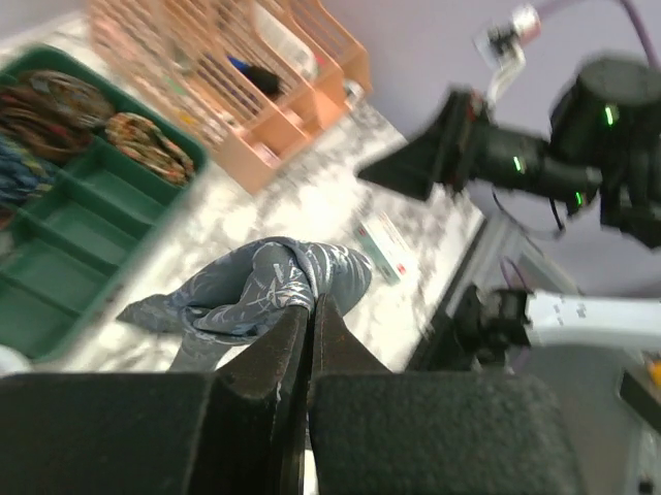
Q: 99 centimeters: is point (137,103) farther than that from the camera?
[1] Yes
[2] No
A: [2] No
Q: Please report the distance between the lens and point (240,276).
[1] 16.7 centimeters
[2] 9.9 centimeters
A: [1] 16.7 centimeters
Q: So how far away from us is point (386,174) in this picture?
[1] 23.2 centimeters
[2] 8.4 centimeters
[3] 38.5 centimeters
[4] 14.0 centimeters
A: [3] 38.5 centimeters
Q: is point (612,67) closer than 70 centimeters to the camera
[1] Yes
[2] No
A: [1] Yes
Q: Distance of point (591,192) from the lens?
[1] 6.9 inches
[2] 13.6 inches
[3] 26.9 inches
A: [2] 13.6 inches
